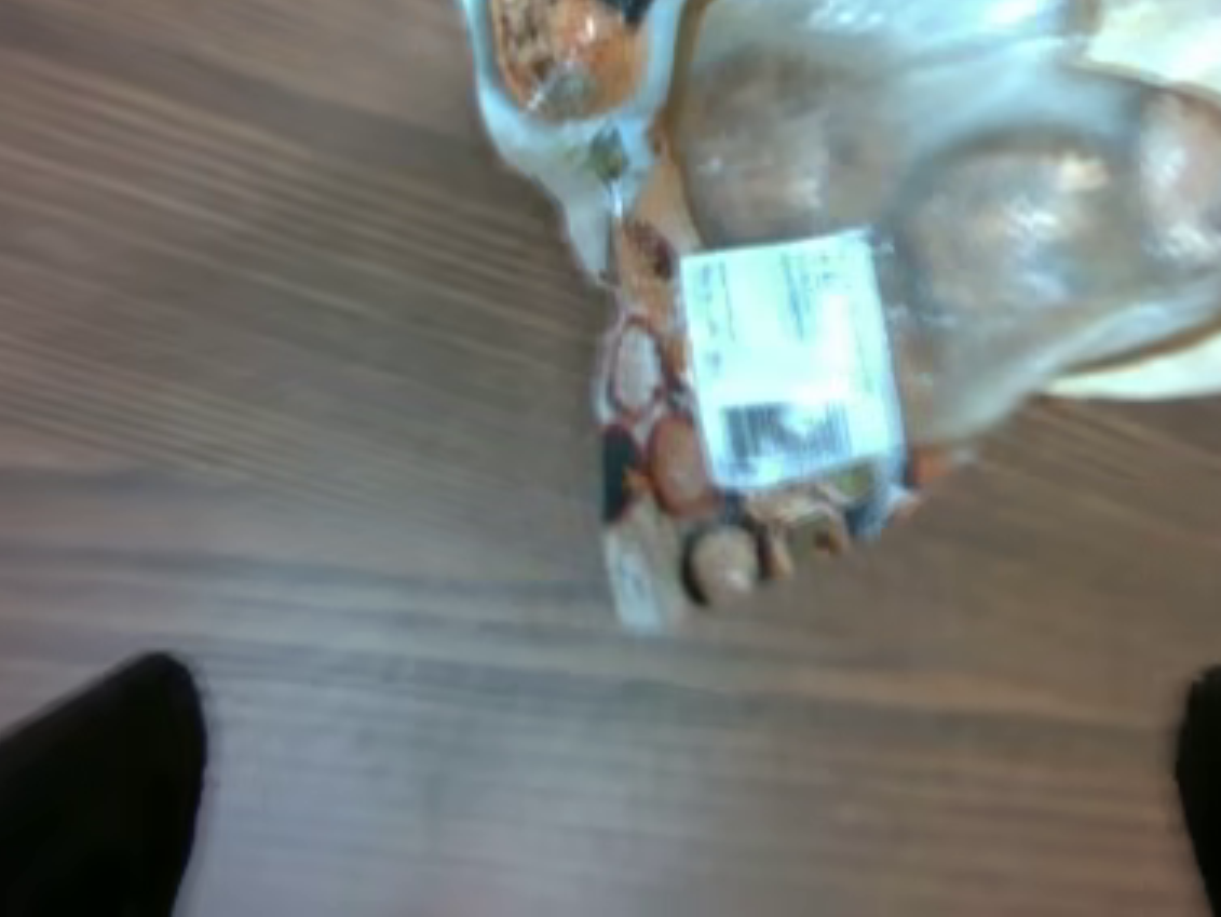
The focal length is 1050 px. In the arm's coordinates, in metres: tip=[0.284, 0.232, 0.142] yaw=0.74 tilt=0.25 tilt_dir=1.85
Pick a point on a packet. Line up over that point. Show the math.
Packet: at (995, 124)
Spot straight below the gripper: (652, 381)
Error right in the image ≈ 0.068 m
Error up in the image ≈ 0.052 m
Image right, in the arm's axes = (cos(yaw), sin(yaw)) = (cos(0.74), sin(0.74)) = (0.738, 0.674)
Image up, in the arm's axes = (-sin(yaw), cos(yaw)) = (-0.674, 0.738)
Move = error right * image right + error up * image up = 0.068 * (0.738, 0.674) + 0.052 * (-0.674, 0.738) = (0.015, 0.084) m
Target = tip + move = (0.284, 0.232) + (0.015, 0.084) = (0.299, 0.316) m
Length of the move = sqrt(0.015^2 + 0.084^2) = 0.085 m
Lined up already (within 0.02 m)? 0.085 >= 0.02, so no
